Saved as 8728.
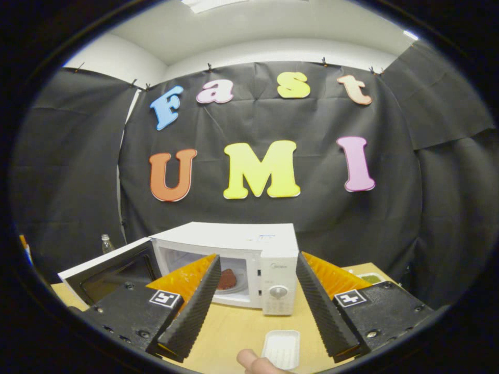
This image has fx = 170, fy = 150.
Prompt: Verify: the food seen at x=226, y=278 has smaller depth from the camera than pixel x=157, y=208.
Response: Yes

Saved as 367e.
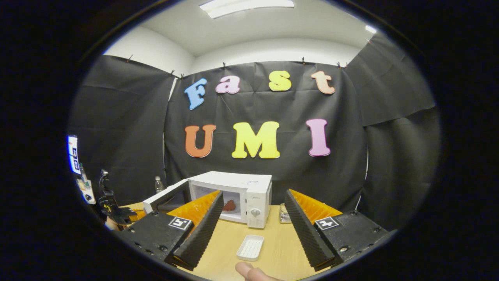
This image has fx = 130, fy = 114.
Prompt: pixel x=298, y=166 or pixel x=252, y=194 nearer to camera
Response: Pixel x=252, y=194

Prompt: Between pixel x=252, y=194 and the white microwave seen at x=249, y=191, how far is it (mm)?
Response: 18mm

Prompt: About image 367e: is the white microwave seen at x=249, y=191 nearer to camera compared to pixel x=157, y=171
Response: Yes

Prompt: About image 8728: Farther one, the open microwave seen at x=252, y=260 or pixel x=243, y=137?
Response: Pixel x=243, y=137

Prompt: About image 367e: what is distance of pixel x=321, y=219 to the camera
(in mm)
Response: 69mm

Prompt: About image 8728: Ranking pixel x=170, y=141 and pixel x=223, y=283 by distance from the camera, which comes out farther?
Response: Pixel x=170, y=141

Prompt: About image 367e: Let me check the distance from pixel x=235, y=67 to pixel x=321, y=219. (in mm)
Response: 1376mm

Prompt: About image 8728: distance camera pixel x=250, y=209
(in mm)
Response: 767mm

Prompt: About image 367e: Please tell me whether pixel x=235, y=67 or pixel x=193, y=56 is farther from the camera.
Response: Pixel x=193, y=56

